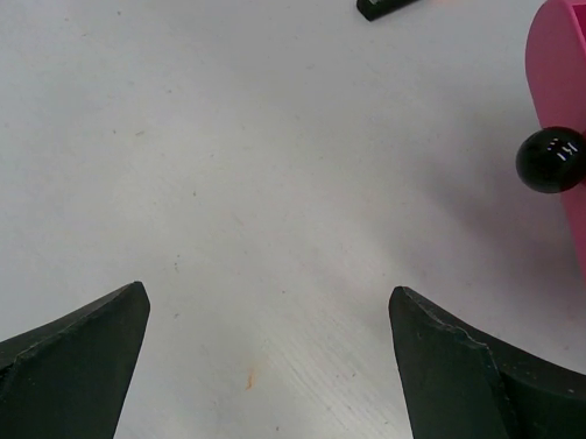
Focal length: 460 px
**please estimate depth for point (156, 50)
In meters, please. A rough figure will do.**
Maybe 0.38 m.

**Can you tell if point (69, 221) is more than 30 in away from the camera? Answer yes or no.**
no

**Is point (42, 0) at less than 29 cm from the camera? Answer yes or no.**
no

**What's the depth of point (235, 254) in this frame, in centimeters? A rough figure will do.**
I'd say 31 cm.

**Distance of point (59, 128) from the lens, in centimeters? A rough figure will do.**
It's 34 cm away.

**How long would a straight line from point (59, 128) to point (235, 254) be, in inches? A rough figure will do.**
Somewhere around 7 in.

